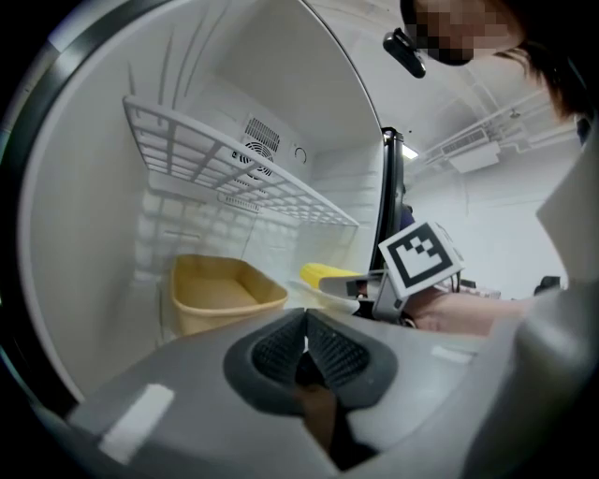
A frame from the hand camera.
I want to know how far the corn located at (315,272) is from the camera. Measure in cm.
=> Maybe 26.4 cm.
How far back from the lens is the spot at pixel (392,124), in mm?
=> Approximately 2008 mm.
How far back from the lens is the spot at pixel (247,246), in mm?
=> Maybe 293 mm.
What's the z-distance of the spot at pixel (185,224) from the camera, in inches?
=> The depth is 7.7 in.
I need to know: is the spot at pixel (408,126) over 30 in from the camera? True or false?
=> true
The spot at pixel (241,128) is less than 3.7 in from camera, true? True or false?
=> false
